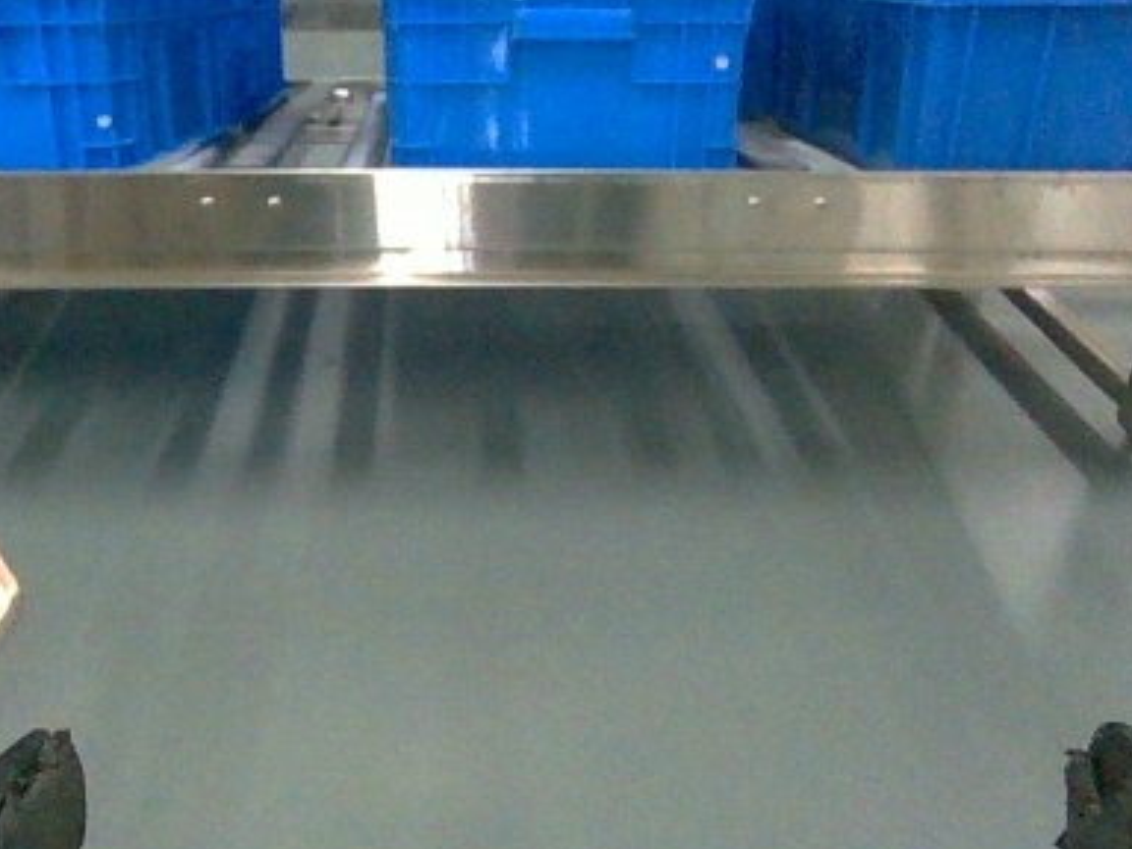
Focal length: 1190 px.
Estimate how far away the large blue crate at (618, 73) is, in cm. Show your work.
True span: about 29.9 cm
Endpoints: (390, 73), (741, 73)
Span in pixels = 741 - 390 = 351 px
Depth = focal length * true span / span in pixels = 1190 * 29.9 / 351 = 101.4 cm
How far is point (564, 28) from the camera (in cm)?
101.1
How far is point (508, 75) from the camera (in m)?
1.038
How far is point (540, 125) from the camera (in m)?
1.058
